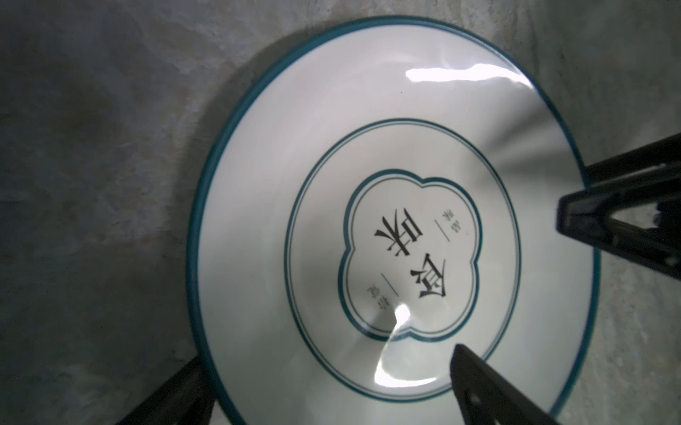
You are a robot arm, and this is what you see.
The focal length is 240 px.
Q: Give an estimate of the distance between point (610, 112) and the teal-rimmed white plate at (331, 185).
(a) 41 centimetres
(b) 21 centimetres
A: b
Q: How far is point (176, 120) away from point (553, 388)?
(a) 91 centimetres
(b) 12 centimetres
(c) 46 centimetres
(d) 23 centimetres
A: d
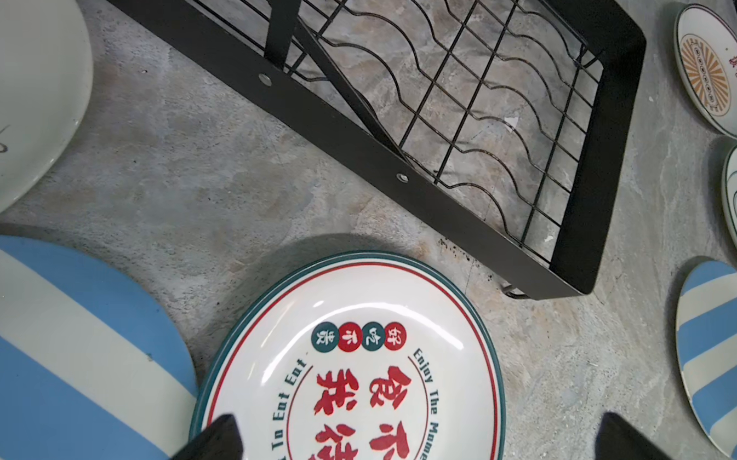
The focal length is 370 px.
Q: Give an estimate of the distance between point (110, 24) and the dish rack at (609, 136).
(a) 76 centimetres
(b) 39 centimetres
A: b
Q: How far is point (23, 383) away from point (163, 92)?
(a) 8 centimetres
(b) 2 centimetres
(c) 17 centimetres
(d) 4 centimetres
A: c
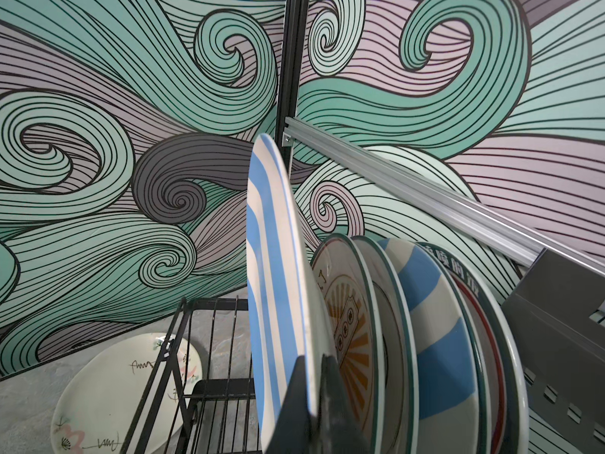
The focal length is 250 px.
Q: Give an estimate of the distance between point (154, 32) and point (475, 279).
(a) 24 centimetres
(b) 50 centimetres
(c) 12 centimetres
A: b
Q: How far is point (110, 128) away from point (439, 384)?
(a) 52 centimetres
(b) 415 centimetres
(c) 207 centimetres
(d) 104 centimetres
A: a
